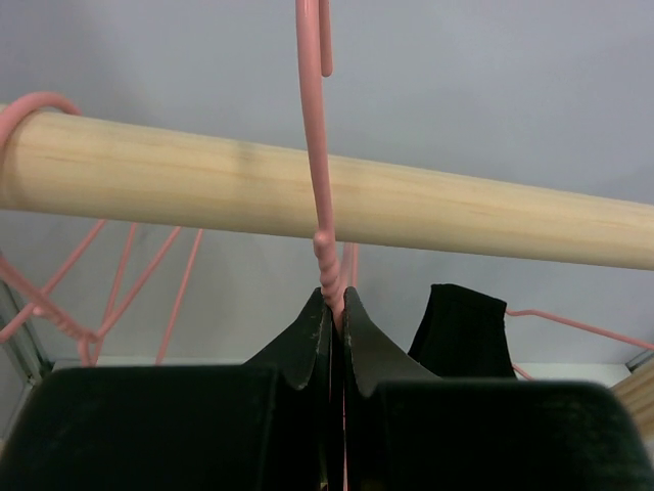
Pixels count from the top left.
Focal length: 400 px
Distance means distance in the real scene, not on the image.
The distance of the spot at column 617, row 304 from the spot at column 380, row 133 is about twenty-four inches.
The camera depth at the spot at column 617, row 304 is twenty-eight inches.
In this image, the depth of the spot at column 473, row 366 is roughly fifteen inches.
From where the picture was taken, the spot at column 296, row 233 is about five inches away.
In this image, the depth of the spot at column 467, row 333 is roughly fifteen inches.
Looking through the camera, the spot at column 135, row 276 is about twenty inches away.
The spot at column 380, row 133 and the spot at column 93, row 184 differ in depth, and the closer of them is the spot at column 93, row 184.
